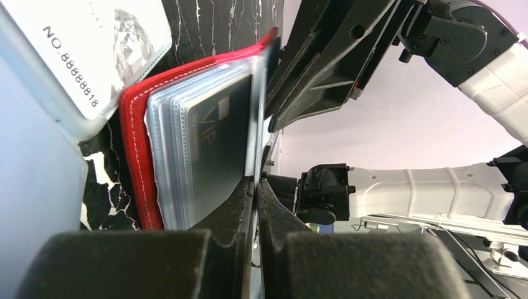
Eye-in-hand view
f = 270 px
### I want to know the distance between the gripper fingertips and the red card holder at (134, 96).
7.8 centimetres

